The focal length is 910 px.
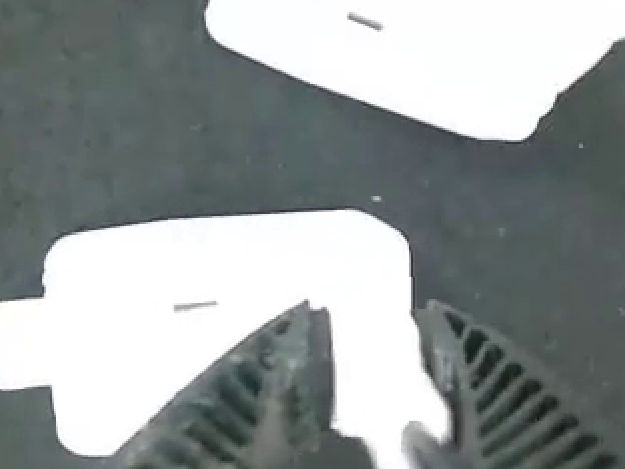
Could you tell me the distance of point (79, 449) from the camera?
0.454 feet

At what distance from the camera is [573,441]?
3.87 inches

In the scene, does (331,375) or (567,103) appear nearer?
(331,375)

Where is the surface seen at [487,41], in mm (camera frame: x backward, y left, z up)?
(-141, -27, 30)

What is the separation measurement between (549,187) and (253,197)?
5.2 cm

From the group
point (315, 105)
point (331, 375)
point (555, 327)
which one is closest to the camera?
point (331, 375)

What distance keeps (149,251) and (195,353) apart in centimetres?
1.6

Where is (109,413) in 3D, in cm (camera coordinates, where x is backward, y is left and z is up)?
(-13.7, 2.9, -2.6)

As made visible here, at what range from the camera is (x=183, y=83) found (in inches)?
5.27

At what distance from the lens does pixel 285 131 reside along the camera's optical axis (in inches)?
5.52

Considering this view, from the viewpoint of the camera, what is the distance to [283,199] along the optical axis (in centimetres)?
14.3

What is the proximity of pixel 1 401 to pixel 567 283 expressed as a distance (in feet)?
0.308

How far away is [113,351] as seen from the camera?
0.136 metres

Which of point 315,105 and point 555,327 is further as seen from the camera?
point 555,327

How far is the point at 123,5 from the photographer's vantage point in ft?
0.425

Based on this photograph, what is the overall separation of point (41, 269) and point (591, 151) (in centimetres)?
9.2

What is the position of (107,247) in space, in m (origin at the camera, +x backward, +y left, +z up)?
(-0.137, 0.029, -0.002)

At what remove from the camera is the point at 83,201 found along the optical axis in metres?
0.133

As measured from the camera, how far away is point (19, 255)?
0.135 meters

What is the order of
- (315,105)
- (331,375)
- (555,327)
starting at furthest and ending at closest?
(555,327) > (315,105) > (331,375)
